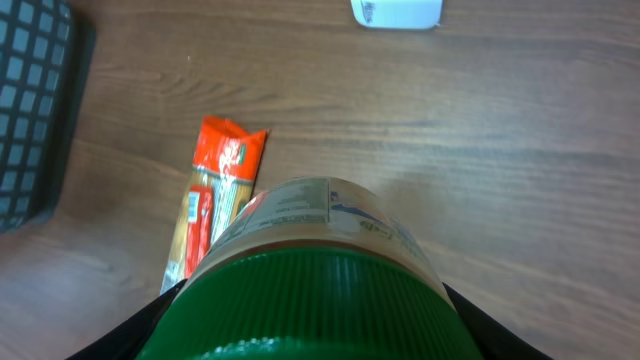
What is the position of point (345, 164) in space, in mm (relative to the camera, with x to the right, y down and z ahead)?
(32, -16, 363)

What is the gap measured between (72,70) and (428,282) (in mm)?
589

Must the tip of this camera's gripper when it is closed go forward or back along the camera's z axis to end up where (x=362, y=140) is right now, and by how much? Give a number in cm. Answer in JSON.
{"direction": "forward", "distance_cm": 26.4}

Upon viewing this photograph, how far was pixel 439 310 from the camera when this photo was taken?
66 mm

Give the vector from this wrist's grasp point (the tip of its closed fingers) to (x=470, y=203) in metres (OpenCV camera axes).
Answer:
(0.153, -0.010, 0.227)

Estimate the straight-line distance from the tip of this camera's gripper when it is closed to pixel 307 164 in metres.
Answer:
0.288

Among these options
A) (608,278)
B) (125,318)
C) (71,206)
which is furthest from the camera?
(71,206)

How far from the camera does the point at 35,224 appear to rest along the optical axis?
1.702 feet

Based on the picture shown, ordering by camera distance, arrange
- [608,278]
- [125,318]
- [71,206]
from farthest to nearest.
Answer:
[71,206], [125,318], [608,278]

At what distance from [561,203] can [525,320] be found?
0.114 meters

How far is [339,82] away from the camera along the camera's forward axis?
0.371 m

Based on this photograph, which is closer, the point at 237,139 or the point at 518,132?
the point at 518,132

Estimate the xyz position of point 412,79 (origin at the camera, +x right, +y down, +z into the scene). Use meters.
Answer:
(0.102, -0.106, 0.346)

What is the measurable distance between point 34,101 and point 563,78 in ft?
2.056

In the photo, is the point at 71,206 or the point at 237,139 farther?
the point at 71,206

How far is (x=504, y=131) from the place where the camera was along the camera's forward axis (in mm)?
316

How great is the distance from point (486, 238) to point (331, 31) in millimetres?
281

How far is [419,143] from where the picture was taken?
340mm

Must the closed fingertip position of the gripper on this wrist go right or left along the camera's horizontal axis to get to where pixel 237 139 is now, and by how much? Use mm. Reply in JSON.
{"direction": "left", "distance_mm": 91}

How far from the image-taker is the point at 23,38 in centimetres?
40.4

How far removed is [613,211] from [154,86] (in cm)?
54.5

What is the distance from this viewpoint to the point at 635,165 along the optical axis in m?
0.282

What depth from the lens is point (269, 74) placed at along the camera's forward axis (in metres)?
0.400

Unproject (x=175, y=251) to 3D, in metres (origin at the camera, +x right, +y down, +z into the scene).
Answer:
(-0.172, 0.089, 0.392)

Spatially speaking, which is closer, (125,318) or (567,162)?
(567,162)

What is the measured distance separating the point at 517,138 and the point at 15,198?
626 millimetres

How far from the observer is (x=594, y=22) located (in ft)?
0.976
